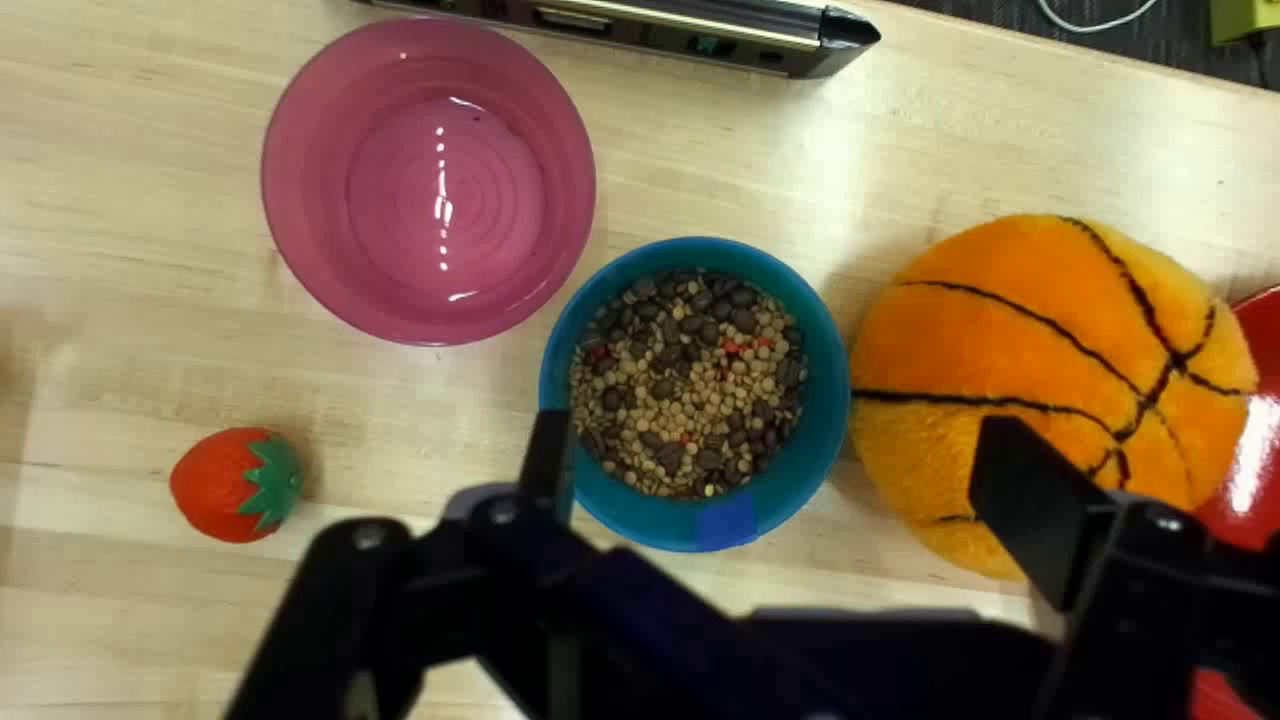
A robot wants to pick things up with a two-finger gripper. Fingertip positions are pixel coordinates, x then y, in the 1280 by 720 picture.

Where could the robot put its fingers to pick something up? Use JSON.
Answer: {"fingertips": [[215, 405], [297, 545]]}

